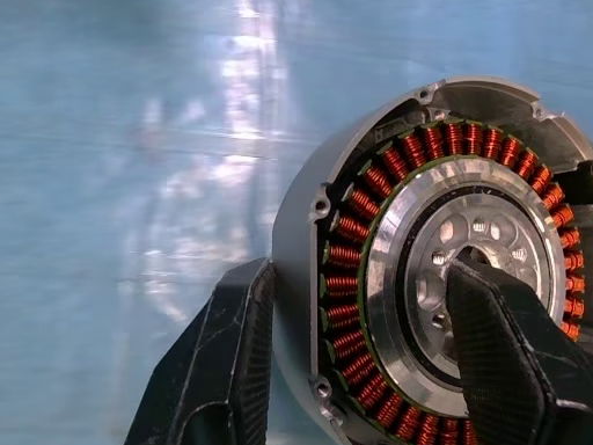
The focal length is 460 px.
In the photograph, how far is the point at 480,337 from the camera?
3.15 inches

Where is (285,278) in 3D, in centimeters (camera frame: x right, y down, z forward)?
(-0.2, 1.3, 10.3)

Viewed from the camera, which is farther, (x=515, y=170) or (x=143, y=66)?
(x=143, y=66)

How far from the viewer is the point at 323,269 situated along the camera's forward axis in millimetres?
99

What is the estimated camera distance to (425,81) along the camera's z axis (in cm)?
14.7

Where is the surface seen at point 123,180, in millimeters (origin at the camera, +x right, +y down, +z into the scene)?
(-50, -12, 134)

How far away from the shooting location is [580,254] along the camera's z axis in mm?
117

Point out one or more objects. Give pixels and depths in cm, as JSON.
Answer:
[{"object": "opened motor housing", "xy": [407, 249], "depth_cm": 9.9}]

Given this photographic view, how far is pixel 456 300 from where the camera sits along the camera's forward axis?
93 mm

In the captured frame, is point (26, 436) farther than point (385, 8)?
No

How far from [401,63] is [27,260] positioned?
0.413 feet

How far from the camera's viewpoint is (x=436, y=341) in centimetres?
10.0

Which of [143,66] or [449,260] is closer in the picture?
[449,260]

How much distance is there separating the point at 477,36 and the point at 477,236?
84 mm

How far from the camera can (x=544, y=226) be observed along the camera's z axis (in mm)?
111

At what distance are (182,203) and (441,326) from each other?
0.261 ft

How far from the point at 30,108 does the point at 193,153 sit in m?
0.048

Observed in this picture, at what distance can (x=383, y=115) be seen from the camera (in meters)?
0.103
